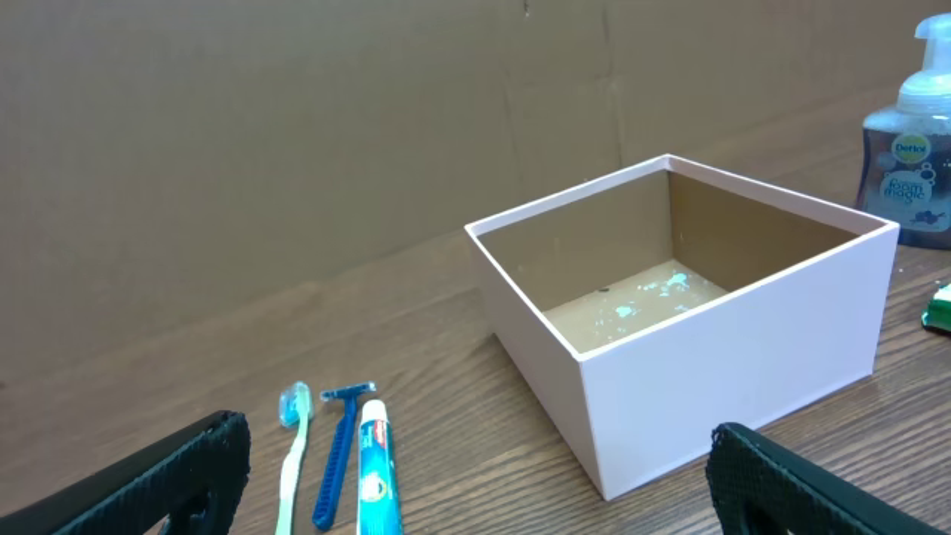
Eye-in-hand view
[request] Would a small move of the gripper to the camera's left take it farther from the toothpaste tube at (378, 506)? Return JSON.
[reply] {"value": "no"}
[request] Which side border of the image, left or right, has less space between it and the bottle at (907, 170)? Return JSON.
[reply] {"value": "right"}
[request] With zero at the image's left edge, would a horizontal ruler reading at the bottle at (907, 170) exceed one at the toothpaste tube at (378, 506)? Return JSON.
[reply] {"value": "yes"}
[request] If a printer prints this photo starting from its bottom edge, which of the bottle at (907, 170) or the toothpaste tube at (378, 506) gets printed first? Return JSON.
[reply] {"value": "the toothpaste tube"}
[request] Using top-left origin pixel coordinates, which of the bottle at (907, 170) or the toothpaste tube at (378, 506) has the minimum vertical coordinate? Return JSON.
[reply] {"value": "the bottle"}
